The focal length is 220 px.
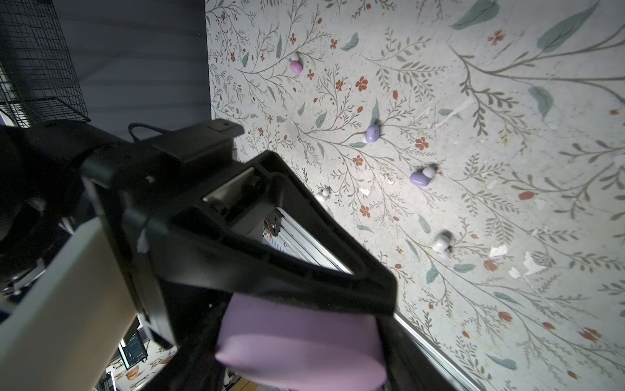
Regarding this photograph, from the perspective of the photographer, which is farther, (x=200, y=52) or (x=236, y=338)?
(x=200, y=52)

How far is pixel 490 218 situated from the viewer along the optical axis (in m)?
0.227

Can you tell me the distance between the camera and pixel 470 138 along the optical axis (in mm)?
220

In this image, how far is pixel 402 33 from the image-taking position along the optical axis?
0.238m

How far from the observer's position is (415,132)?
0.256m

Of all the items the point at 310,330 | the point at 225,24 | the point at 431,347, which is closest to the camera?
the point at 310,330

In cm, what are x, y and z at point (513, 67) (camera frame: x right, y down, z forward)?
(18.0, -9.8, 18.6)

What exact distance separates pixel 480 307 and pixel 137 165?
0.348 meters

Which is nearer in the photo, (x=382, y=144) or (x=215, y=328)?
(x=215, y=328)

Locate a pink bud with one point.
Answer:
[295, 65]

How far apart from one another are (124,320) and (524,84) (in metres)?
0.308

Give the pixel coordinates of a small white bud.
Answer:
[320,195]

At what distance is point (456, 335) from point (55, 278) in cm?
38.4

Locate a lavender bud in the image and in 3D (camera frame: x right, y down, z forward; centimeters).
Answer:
[371,132], at (8.9, -7.1, 28.1)

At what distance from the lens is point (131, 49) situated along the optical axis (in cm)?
49.7

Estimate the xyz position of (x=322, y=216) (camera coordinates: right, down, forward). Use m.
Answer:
(0.009, 0.010, 0.099)

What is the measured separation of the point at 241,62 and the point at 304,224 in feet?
1.538

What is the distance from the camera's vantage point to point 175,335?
95 millimetres

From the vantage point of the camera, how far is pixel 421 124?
0.249m

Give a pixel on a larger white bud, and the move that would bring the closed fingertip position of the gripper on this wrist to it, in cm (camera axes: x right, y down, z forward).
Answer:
(441,243), offset (16.2, 0.5, 16.1)

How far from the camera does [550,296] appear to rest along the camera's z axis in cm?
20.9
